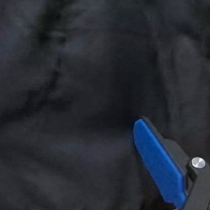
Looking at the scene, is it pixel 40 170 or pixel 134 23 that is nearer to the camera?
pixel 40 170

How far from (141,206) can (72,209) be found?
1.76 inches

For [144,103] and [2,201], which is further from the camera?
[144,103]

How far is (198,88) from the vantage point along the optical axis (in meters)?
0.148

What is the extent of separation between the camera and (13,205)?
11.0cm

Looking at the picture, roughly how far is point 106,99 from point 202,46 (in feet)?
0.308

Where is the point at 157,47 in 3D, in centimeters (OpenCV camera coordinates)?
(4.1, -4.0, 14.8)

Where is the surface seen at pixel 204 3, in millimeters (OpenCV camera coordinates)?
(92, -79, 150)

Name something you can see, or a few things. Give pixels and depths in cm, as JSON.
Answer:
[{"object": "black pants", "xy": [67, 45], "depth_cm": 13.1}]

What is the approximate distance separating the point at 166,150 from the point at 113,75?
0.211 feet

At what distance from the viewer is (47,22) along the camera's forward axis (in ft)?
0.412

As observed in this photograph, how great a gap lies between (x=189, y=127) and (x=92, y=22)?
0.102m

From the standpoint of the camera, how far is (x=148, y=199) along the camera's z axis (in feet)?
0.420

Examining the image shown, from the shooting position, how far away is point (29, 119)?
11.8cm

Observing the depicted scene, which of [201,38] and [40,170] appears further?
[201,38]

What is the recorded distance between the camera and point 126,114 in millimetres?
134

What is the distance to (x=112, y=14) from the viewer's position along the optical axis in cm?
14.0

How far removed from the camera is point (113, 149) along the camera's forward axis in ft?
0.420
